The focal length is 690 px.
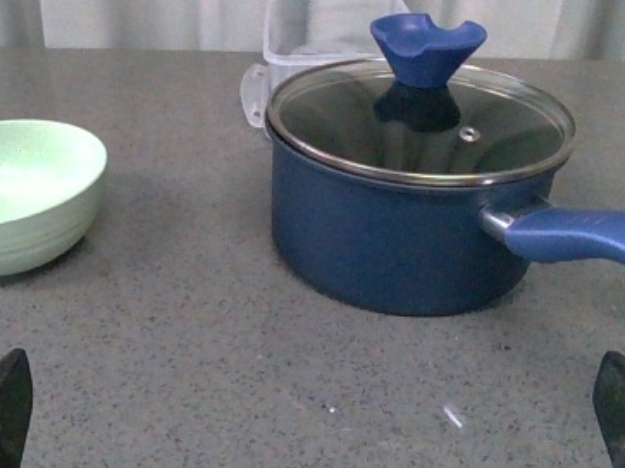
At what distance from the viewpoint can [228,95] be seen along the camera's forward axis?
2.128 ft

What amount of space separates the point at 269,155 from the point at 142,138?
0.111m

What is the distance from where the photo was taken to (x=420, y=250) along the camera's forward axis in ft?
1.142

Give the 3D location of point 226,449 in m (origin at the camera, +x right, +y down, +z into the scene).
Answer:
(-0.038, 0.093, 0.296)

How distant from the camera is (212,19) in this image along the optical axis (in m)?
0.744

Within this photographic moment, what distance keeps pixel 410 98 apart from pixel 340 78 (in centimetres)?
6.6

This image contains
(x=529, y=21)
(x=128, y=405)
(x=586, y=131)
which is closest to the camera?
(x=128, y=405)

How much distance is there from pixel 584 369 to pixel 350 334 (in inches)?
4.57

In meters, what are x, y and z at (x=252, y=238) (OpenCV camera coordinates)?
(-0.039, 0.003, 0.439)

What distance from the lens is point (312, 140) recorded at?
352 millimetres

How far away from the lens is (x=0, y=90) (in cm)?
63.9

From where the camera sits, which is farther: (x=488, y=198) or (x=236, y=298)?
(x=236, y=298)

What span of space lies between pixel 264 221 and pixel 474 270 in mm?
151

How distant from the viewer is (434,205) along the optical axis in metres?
0.331

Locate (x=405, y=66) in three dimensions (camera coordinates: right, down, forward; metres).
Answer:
(0.048, -0.088, 0.361)

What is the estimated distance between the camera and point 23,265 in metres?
0.368

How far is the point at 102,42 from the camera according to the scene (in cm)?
74.8

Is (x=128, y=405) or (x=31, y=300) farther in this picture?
(x=31, y=300)

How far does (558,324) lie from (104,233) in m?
0.274

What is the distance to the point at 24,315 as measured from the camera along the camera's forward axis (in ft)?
1.179

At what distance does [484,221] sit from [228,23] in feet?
1.610

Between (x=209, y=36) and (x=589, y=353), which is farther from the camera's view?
(x=209, y=36)

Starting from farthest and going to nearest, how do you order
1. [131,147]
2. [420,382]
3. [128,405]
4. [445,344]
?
[131,147], [445,344], [420,382], [128,405]
